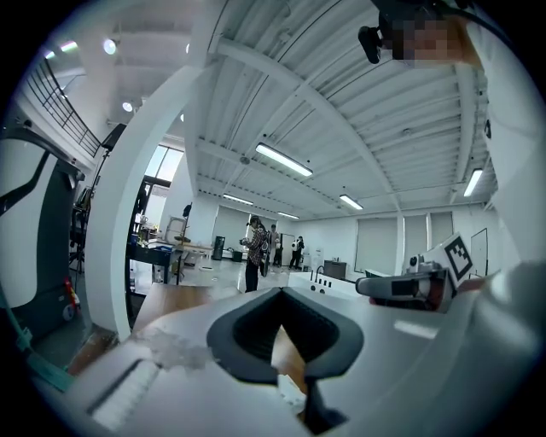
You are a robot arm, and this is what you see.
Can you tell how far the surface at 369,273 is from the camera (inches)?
130.8
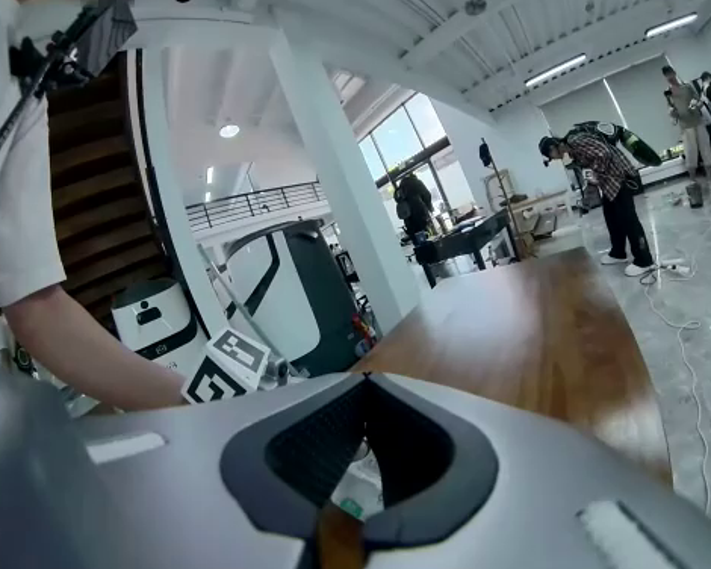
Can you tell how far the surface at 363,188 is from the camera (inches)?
46.9
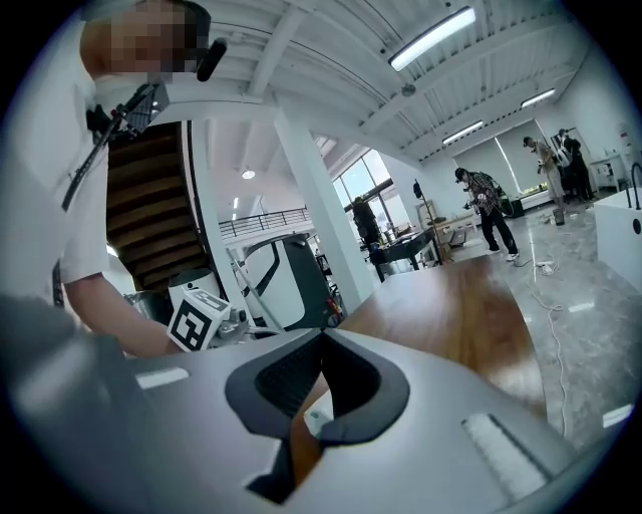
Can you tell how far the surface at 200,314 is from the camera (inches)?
5.5
